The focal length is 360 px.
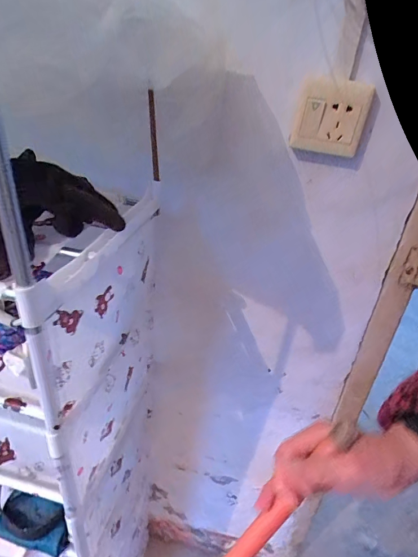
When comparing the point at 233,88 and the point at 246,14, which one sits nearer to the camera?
the point at 246,14

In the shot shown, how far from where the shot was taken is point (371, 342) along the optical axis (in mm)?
608

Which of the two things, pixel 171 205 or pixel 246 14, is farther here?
pixel 171 205

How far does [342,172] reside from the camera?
49.7 cm

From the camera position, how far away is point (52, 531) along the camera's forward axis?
0.55 meters

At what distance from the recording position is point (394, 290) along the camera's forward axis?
22.14 inches

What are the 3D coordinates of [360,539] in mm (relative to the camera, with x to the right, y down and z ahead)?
(449, 770, 1057)

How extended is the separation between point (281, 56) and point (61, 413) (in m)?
0.48

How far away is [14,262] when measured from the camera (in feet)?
0.96

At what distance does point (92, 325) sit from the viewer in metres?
0.37

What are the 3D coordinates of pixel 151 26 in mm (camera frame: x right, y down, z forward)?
(-48, -213, 305)

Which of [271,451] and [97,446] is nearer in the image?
[97,446]

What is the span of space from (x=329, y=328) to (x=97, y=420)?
0.39 meters

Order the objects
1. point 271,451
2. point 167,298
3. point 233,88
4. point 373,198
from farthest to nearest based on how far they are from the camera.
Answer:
point 271,451
point 167,298
point 373,198
point 233,88

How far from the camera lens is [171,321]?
691mm

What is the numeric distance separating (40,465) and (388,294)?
0.57m

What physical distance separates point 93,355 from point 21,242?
0.15 m

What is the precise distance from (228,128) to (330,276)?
27.6 cm

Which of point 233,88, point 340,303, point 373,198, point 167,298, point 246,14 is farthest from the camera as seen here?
point 167,298

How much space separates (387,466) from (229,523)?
765mm

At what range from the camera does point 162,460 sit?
33.19 inches

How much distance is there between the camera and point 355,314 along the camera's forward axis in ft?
1.95

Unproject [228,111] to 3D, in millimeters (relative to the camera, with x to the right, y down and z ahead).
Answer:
(26, -227, 490)
